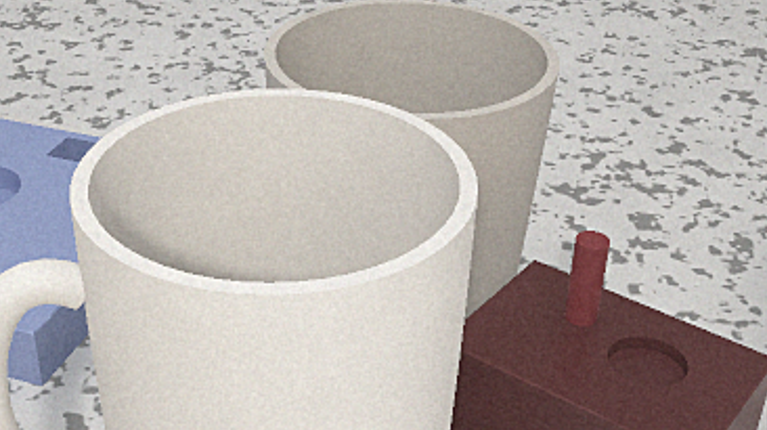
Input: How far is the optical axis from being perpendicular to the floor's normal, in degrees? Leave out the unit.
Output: 32
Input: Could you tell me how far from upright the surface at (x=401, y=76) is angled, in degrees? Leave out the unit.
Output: 4
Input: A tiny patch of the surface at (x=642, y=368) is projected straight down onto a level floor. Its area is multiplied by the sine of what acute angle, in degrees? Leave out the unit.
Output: 90
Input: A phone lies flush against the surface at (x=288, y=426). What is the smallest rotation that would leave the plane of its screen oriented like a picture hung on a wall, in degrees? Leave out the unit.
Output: 1
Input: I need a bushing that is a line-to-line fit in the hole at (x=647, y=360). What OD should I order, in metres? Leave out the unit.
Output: 0.021
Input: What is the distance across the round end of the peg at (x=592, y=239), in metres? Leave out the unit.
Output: 0.009
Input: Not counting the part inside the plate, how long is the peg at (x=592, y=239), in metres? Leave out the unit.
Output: 0.025
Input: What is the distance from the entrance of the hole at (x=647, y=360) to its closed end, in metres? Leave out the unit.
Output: 0.004
